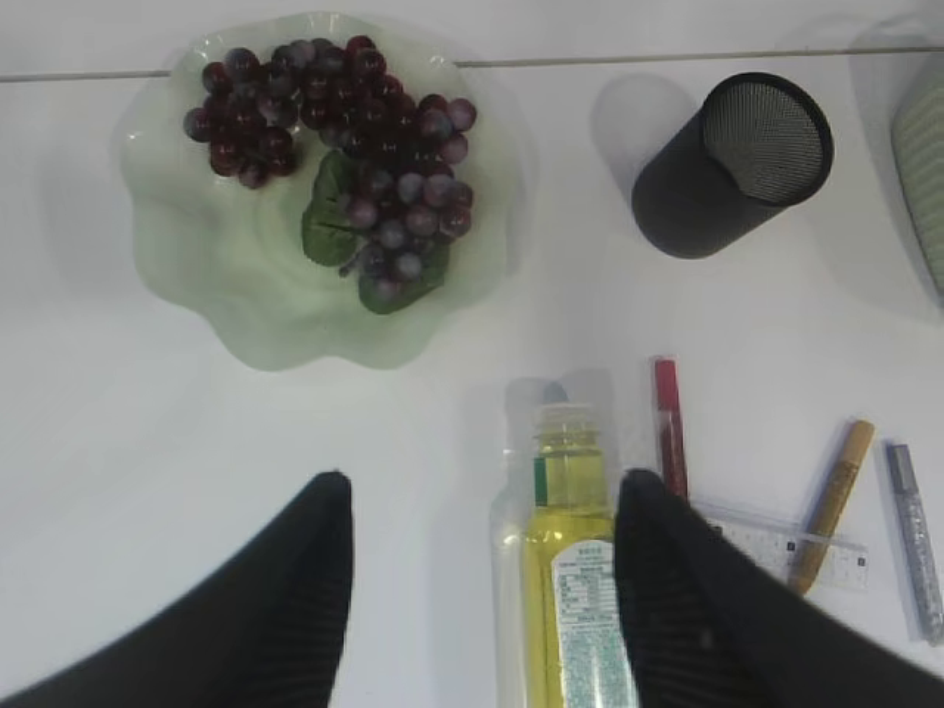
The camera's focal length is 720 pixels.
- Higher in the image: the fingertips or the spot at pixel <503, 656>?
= The fingertips.
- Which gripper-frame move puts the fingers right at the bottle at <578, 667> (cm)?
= 5.1 right; 22.6 down; 19.0 forward
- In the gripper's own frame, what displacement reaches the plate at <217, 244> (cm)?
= 16.0 left; 3.7 down; 33.0 forward
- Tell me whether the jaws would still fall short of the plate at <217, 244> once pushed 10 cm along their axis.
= Yes.
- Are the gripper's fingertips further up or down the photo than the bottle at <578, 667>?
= Up.
